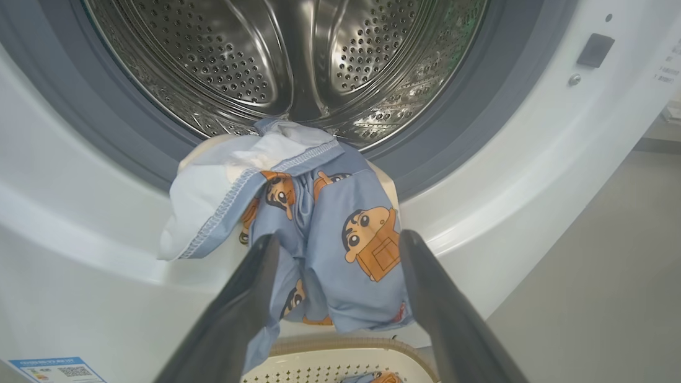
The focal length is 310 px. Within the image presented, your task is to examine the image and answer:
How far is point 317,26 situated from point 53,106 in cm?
37.0

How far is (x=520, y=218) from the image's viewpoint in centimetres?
28.8

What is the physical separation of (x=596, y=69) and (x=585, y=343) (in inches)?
20.73

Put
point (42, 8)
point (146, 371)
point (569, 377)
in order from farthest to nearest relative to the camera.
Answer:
point (569, 377) > point (146, 371) > point (42, 8)

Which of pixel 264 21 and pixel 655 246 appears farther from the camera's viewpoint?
pixel 655 246

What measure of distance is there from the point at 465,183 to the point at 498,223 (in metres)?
0.056

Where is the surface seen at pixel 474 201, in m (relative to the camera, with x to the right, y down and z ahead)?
(0.125, 0.009, 0.283)

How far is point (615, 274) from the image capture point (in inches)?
25.70

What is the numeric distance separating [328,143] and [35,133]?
0.592ft

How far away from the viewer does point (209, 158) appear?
0.205m

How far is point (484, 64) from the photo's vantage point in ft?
0.729

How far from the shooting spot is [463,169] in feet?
0.845

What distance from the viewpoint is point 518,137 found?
0.798ft

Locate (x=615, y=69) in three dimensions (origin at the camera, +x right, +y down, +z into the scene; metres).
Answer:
(0.201, -0.090, 0.210)

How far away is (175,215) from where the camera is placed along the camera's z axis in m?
0.194

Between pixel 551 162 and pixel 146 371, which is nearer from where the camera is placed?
pixel 551 162

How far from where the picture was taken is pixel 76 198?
198 mm

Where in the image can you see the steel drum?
[285,44]
